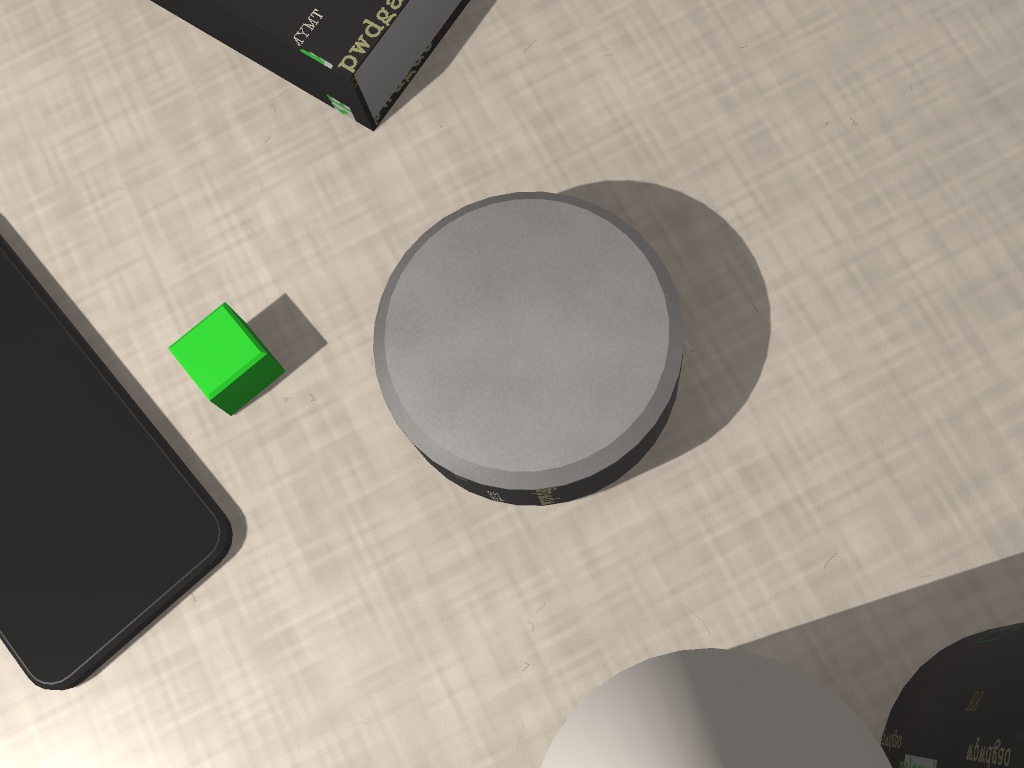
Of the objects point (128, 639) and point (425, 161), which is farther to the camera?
point (425, 161)

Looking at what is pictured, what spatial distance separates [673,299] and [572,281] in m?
0.03

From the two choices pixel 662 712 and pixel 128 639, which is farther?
pixel 128 639

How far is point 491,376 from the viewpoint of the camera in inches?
12.44

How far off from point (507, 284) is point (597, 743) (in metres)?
0.17

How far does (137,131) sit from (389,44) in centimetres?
9.1

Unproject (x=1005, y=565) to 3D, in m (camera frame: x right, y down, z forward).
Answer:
(0.135, 0.050, 0.324)

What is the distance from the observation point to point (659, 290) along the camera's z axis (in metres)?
0.32

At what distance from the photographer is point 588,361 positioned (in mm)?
314

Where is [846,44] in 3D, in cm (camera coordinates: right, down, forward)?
(10.4, -10.6, 36.9)

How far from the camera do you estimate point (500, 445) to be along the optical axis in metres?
0.31

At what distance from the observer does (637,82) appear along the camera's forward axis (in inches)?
14.68

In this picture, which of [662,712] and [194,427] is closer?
[662,712]

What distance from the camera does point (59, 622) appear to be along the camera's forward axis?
1.108ft

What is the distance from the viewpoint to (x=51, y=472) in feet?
1.15

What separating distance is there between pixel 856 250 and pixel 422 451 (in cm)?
14.3

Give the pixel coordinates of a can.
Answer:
(530,347)

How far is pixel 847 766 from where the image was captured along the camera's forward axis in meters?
0.16
